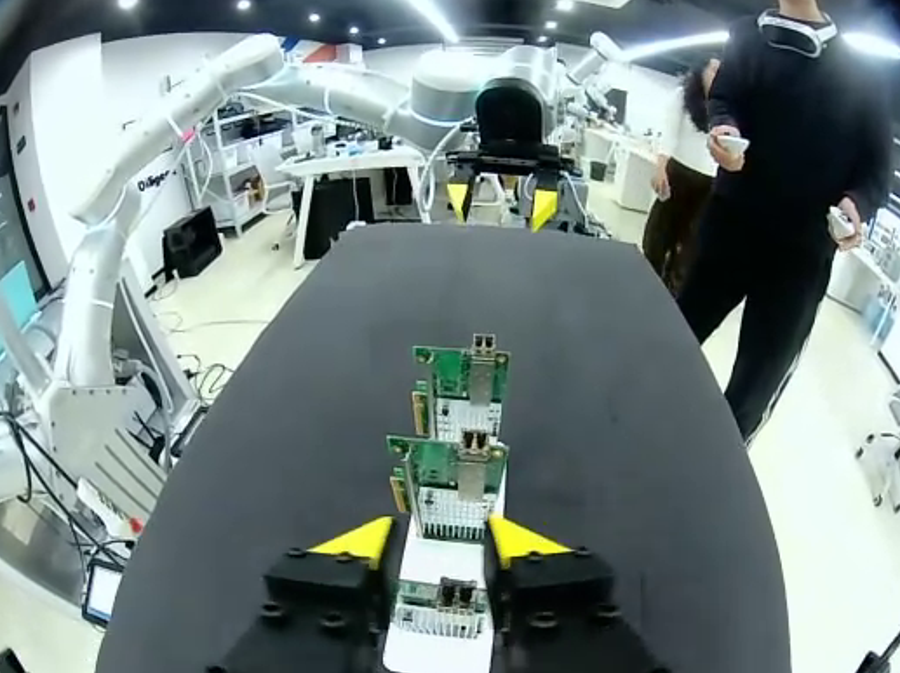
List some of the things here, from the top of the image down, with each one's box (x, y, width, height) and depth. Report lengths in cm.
- white desk: [581, 127, 40, 36]; 409.9 cm
- white desk: [615, 141, 41, 71]; 299.7 cm
- white desk: [277, 146, 149, 124]; 186.1 cm
- white office chair: [254, 148, 44, 102]; 247.1 cm
- black speaker: [162, 207, 61, 73]; 242.4 cm
- green circuit board: [413, 334, 97, 69]; 24.4 cm
- green circuit board: [386, 431, 122, 63]; 20.3 cm

